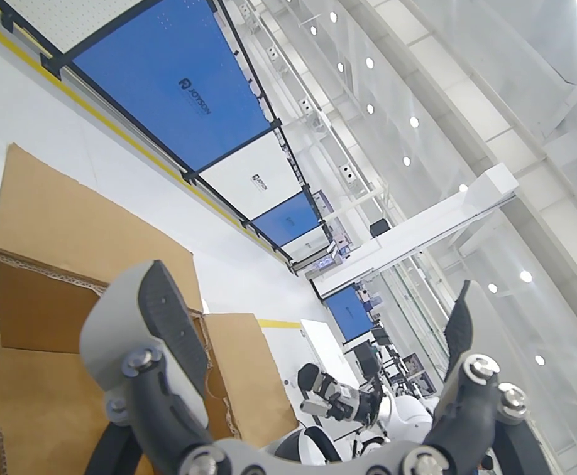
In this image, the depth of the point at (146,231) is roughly 465 millimeters.
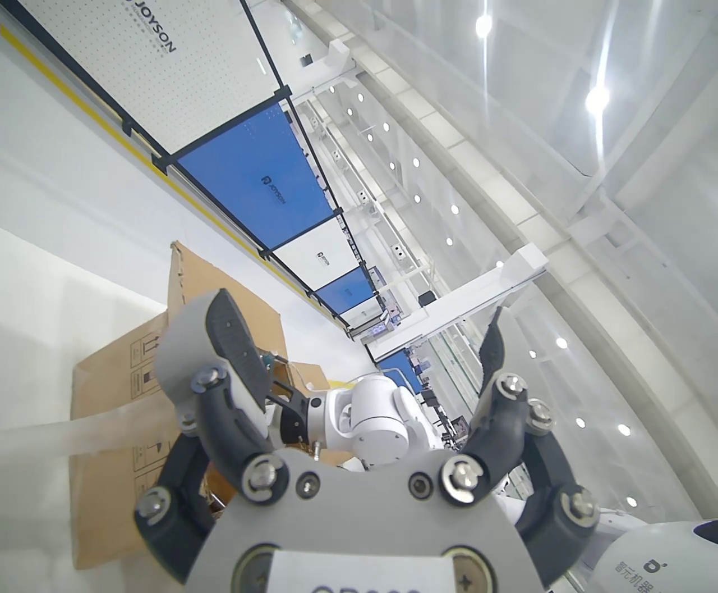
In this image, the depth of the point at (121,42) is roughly 1359 millimeters.
